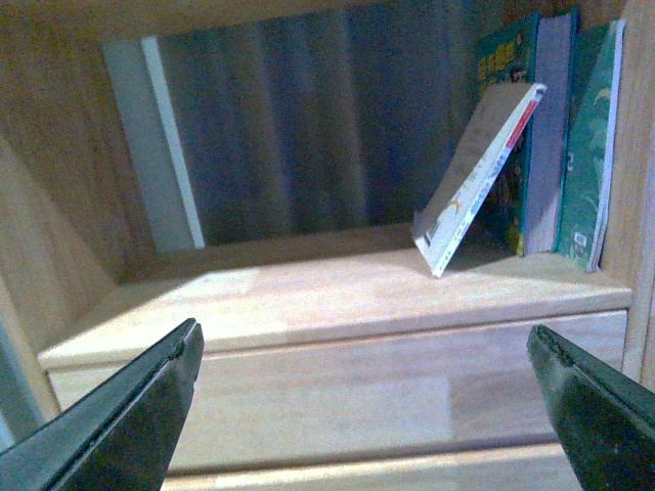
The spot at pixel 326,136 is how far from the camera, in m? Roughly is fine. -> 0.67 m, roughly.
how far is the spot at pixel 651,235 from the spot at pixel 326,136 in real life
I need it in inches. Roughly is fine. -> ~18 in
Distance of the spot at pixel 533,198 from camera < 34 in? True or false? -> True.
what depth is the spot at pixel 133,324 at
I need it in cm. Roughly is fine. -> Looks like 44 cm.
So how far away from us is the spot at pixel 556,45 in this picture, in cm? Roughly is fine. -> The depth is 38 cm.
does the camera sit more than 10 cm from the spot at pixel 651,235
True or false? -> True.
